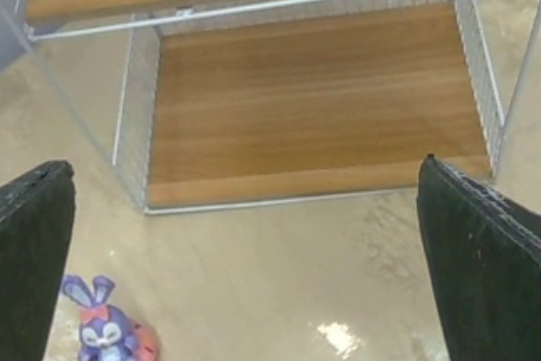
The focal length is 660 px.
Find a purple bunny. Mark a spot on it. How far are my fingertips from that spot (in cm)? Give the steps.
Where the fingertips would meet: pixel (242, 173), depth ≈ 14.9 cm
Purple bunny: pixel (106, 331), depth ≈ 48.4 cm
Ahead = object depth − fingertip depth = 48.4 − 14.9 = 33.5 cm
Right of the fingertips ≈ -10.3 cm
Down from the fingertips ≈ 15.7 cm
Distance = √(ahead² + right² + down²) = √(33.5² + (-10.3)² + 15.7²) = 38.4 cm
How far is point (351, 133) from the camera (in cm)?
57.5
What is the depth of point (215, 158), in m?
0.586
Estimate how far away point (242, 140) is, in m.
0.591
